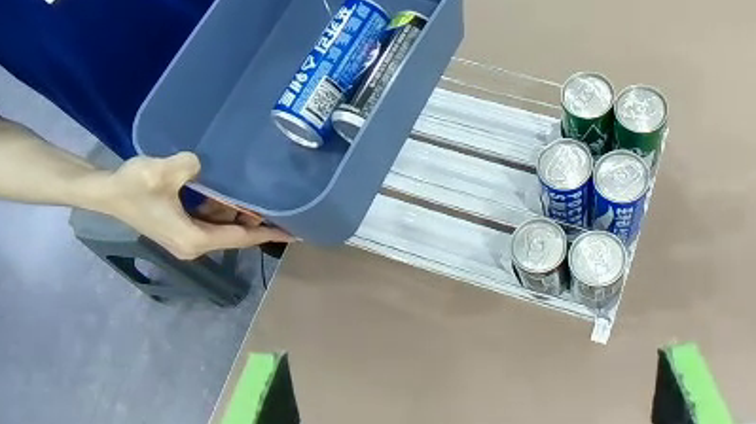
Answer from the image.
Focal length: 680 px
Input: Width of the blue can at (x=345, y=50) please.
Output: 5 cm
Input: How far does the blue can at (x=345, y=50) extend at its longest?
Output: 14 cm
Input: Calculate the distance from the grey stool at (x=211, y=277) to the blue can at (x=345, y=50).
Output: 120 cm
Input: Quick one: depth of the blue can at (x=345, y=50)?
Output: 56 cm
